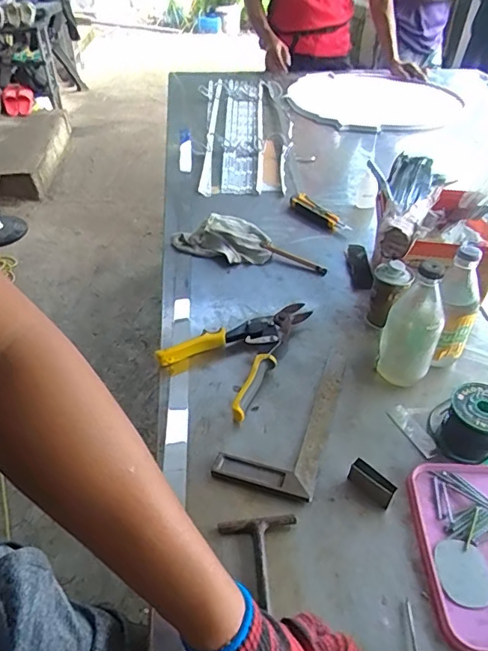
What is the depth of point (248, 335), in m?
0.682
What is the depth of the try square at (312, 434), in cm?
61.6
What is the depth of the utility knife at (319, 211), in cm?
99.2
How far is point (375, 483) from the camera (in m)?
0.519
